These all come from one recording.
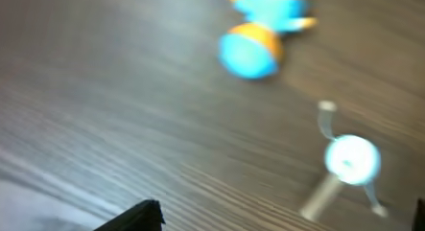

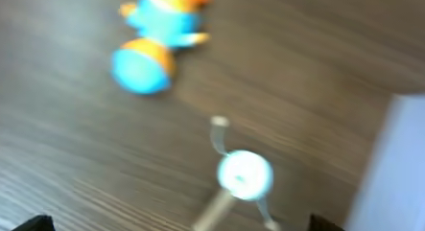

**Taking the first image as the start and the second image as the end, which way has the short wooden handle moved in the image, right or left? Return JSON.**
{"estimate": "left"}

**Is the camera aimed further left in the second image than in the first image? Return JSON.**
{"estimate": "no"}

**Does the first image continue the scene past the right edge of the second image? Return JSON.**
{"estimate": "no"}

